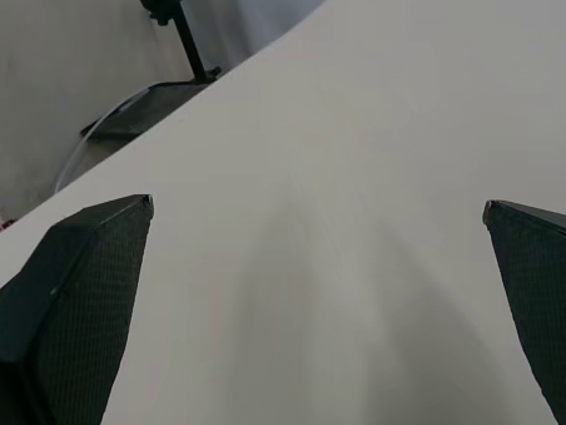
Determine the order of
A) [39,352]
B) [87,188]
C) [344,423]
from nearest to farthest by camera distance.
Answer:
[39,352]
[344,423]
[87,188]

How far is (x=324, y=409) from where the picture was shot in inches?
4.65

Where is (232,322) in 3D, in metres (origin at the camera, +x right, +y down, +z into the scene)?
(-0.014, 0.031, 0.142)

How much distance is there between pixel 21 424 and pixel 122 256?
31 mm

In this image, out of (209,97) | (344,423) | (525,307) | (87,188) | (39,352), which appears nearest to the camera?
(39,352)

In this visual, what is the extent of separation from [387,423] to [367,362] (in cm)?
1.7

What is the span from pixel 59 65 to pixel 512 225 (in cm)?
86.8

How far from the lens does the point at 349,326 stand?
0.136 metres

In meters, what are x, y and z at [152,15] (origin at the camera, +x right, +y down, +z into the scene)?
(-0.226, -0.340, 0.830)

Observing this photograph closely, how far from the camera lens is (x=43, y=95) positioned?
0.806 metres

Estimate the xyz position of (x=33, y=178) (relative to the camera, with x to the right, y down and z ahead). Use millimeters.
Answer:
(-422, -58, 827)

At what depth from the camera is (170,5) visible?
81.4 cm

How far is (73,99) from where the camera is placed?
0.837 m

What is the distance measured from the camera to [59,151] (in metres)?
0.842

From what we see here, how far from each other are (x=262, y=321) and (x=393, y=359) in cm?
3.8

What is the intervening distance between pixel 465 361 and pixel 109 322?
80 millimetres

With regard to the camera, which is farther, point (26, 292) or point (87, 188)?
point (87, 188)

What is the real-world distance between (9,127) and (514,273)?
86.4 cm

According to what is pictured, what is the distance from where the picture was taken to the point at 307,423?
4.55 inches

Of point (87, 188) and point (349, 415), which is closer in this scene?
point (349, 415)

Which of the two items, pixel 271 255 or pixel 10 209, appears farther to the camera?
pixel 10 209

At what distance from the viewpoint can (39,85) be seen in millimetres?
800

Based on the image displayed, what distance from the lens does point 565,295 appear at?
75 mm
